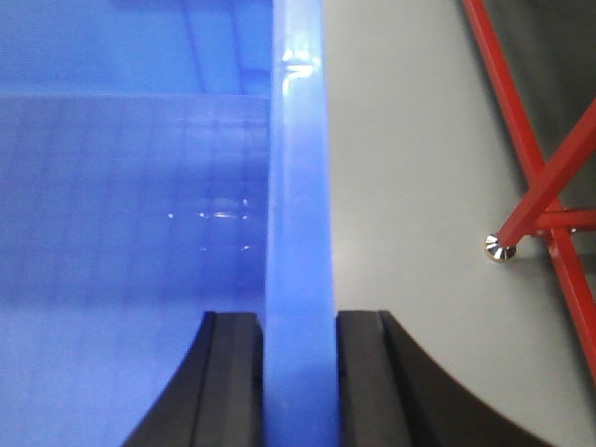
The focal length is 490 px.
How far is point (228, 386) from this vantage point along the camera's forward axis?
0.289 ft

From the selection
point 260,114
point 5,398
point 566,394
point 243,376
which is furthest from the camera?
point 566,394

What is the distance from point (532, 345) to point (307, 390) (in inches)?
49.41

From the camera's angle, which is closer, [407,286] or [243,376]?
[243,376]

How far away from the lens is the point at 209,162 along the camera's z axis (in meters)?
0.30

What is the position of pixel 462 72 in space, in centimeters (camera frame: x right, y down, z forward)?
(53.1, -48.8, 158.9)

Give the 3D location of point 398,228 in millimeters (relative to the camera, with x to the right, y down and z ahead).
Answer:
(271, 15, 1337)

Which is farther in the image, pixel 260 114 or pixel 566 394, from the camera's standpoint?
pixel 566 394

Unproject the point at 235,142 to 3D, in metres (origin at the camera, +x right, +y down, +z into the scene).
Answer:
(-0.040, -0.052, 0.314)

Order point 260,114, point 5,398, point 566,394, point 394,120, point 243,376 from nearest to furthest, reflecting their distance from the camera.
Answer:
point 243,376 < point 5,398 < point 260,114 < point 566,394 < point 394,120

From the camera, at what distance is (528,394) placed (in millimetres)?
1144

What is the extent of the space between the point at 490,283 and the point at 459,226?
16.8cm

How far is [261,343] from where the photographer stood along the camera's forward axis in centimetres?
10.9

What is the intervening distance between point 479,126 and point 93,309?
1.43 metres

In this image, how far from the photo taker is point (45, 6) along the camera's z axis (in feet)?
0.96

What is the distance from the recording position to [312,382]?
103 mm

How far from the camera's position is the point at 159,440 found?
74mm

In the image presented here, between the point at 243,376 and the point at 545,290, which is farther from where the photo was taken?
the point at 545,290

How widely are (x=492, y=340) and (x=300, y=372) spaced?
1.23 m

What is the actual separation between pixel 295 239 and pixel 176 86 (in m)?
0.24

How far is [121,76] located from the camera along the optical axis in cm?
30.6

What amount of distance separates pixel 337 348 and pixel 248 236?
19.5 centimetres

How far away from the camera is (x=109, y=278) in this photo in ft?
0.90
